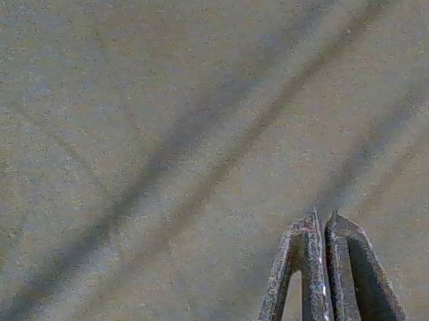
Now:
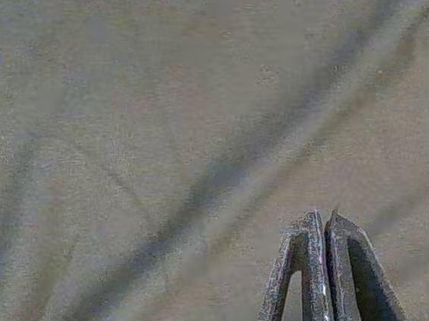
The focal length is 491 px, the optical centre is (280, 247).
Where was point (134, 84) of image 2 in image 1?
[82, 44]
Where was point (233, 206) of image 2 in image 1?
[194, 175]
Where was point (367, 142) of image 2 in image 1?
[338, 105]
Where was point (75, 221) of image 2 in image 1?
[22, 193]
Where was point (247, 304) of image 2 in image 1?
[213, 280]
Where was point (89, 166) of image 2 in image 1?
[36, 134]
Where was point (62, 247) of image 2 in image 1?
[9, 222]
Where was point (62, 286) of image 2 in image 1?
[10, 264]
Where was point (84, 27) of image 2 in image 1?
out of view
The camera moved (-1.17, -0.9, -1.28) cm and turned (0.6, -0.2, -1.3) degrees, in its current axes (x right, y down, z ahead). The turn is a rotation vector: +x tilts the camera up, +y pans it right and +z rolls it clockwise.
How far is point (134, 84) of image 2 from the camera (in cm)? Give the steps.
Same point in image 1: (82, 44)
Lens distortion: small
Without the rotation = (82, 44) rotated by (-0.6, 0.2, 1.3) degrees = (89, 46)
Parallax in x = 89 - 134 = -45 px
Pixels from centre = 89 - 280 = -191 px
Depth = (focal length * move right - pixels from centre * move ahead) / parallax = (491 * (-1.17) - (-191) * (-1.28)) / (-45) = (-574.47 - 244.48) / (-45) = -818.95 / (-45) = 18.2 cm
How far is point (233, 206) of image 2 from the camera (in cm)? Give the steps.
Same point in image 1: (194, 175)
Lens distortion: small
Without the rotation = (194, 175) rotated by (-0.6, 0.2, 1.3) degrees = (197, 178)
Parallax in x = 197 - 233 = -36 px
Pixels from centre = 197 - 280 = -83 px
Depth = (focal length * move right - pixels from centre * move ahead) / parallax = (491 * (-1.17) - (-83) * (-1.28)) / (-36) = (-574.47 - 106.24) / (-36) = -680.71 / (-36) = 18.9 cm
